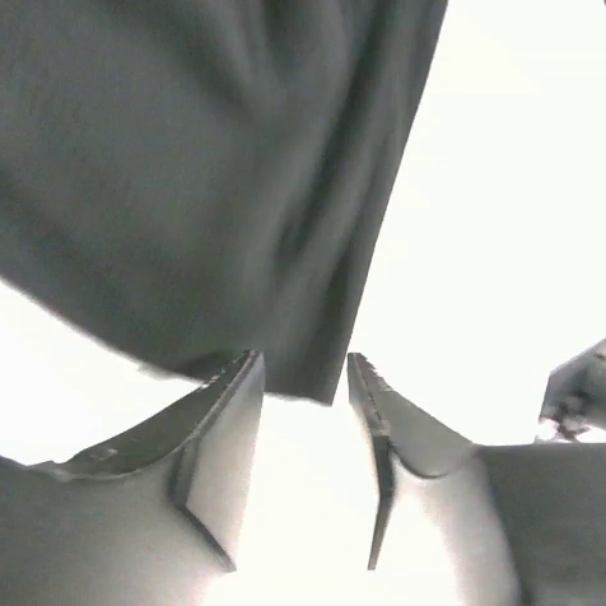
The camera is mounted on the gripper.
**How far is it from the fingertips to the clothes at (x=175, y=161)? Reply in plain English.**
Around 75 millimeters to the clothes at (x=175, y=161).

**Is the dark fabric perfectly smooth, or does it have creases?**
The fabric has soft creases and folds in it.

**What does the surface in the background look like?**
It is a plain, bright white surface.

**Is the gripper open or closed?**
The gripper is open, with a gap between its two fingers.

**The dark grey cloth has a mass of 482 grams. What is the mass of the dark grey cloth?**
The dark grey cloth has a mass of 482 grams.

